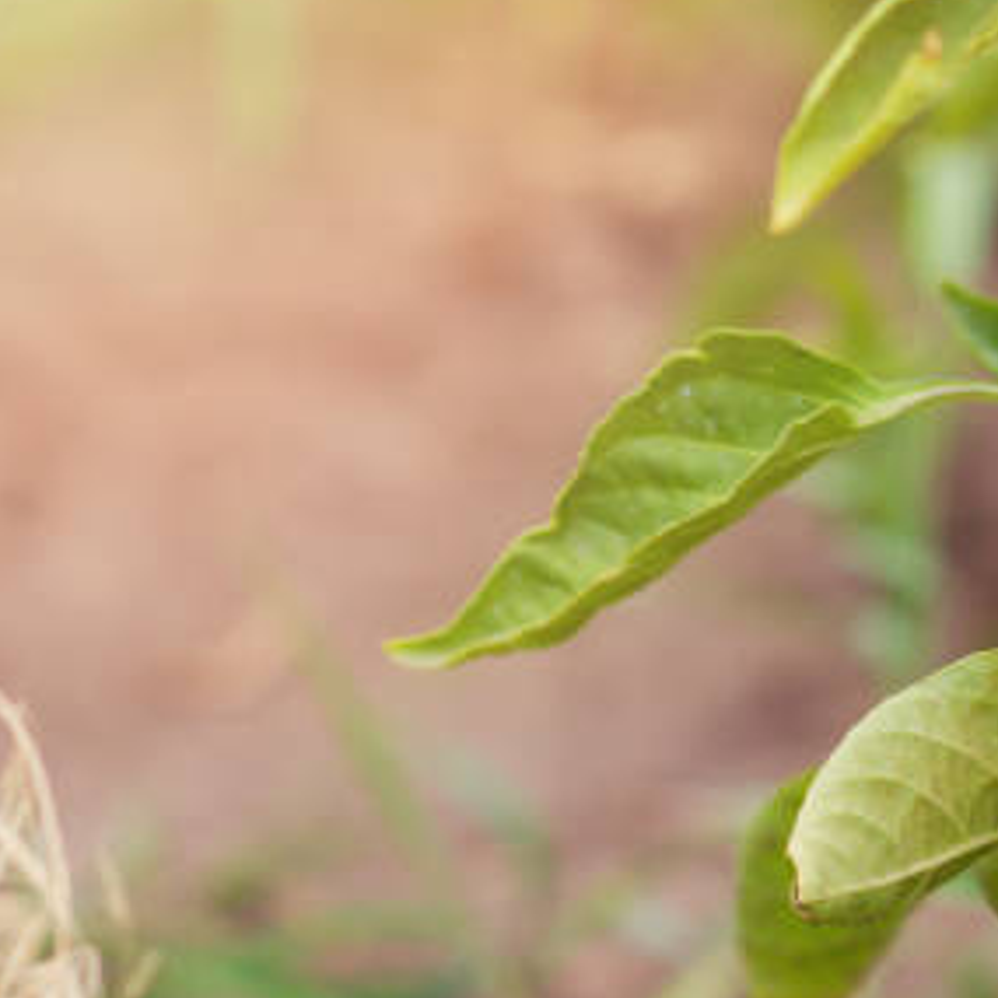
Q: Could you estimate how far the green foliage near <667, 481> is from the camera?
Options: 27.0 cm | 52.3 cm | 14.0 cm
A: 52.3 cm
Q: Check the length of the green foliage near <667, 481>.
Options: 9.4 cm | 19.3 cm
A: 9.4 cm
